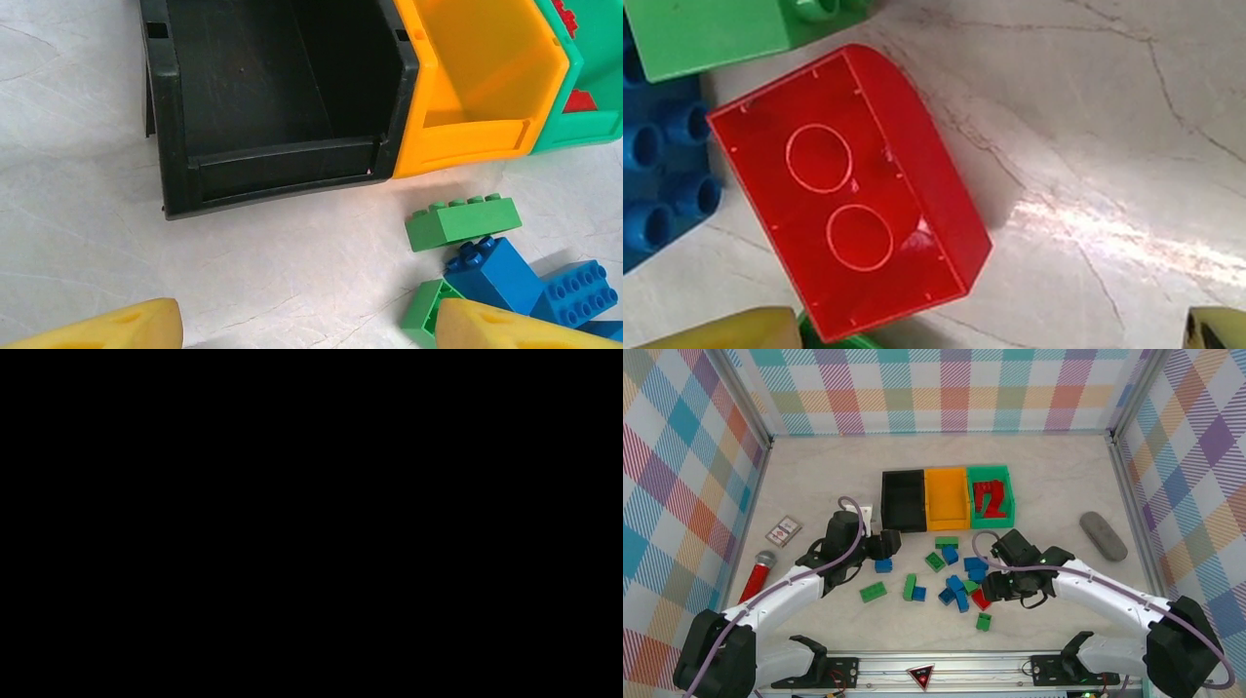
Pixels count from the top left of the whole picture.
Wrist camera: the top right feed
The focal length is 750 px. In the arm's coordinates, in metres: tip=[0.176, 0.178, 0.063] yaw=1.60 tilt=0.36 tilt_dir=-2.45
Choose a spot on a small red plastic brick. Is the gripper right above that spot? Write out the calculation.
Small red plastic brick: pixel (850, 190)
Going straight down, the gripper lands at: (1052, 196)
Error right in the image ≈ -0.034 m
Error up in the image ≈ 0.005 m
Image right, in the arm's axes = (cos(yaw), sin(yaw)) = (cos(1.60), sin(1.60)) = (-0.029, 1.000)
Image up, in the arm's axes = (-sin(yaw), cos(yaw)) = (-1.000, -0.029)
Move = error right * image right + error up * image up = -0.034 * (-0.029, 1.000) + 0.005 * (-1.000, -0.029) = (-0.004, -0.034) m
Goal = tip + move = (0.176, 0.178) + (-0.004, -0.034) = (0.172, 0.144) m
Length of the move = sqrt((-0.004)^2 + (-0.034)^2) = 0.034 m
Lined up (within 0.02 m)? 0.034 >= 0.02, so no
